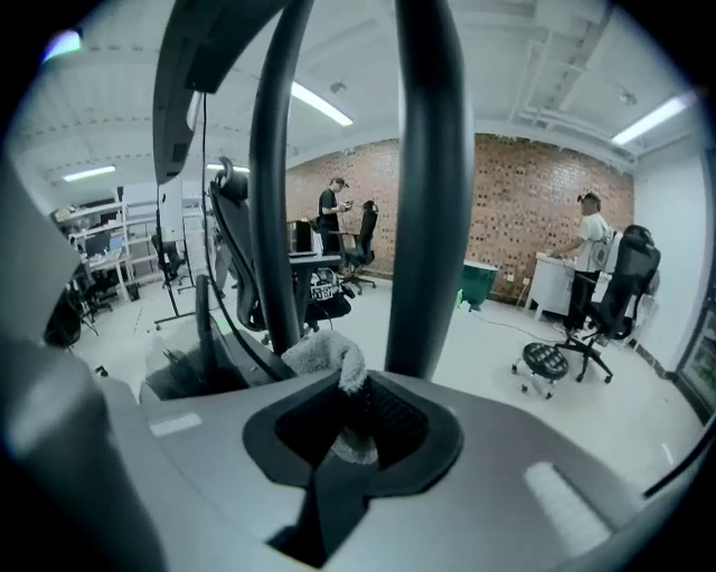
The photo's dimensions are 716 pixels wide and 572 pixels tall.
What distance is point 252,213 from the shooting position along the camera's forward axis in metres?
0.19

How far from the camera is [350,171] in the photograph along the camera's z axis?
112.17 inches

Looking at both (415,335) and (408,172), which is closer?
(408,172)

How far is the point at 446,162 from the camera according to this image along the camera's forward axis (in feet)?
0.22

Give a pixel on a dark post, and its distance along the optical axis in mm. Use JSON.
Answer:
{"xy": [431, 189], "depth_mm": 78}

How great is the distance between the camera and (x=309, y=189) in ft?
11.16

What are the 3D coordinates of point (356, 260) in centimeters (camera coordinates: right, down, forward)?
(-4.0, -35.3, 226.4)

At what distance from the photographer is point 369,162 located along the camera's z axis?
264.2 cm

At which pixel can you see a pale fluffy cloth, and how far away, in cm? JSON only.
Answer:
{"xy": [324, 358], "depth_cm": 11.2}

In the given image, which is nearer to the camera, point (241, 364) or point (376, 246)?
point (241, 364)

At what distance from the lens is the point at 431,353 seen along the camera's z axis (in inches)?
4.40

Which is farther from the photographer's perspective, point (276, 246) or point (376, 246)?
point (376, 246)

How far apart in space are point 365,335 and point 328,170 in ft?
10.94

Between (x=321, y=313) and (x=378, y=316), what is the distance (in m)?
1.09

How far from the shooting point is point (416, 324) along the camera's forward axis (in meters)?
0.11

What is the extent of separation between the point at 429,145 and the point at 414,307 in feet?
0.31

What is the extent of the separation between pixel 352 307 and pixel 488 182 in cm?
262.4

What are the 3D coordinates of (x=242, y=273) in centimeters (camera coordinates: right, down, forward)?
(-50.0, -5.9, 64.0)

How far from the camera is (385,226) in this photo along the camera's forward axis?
285.0cm
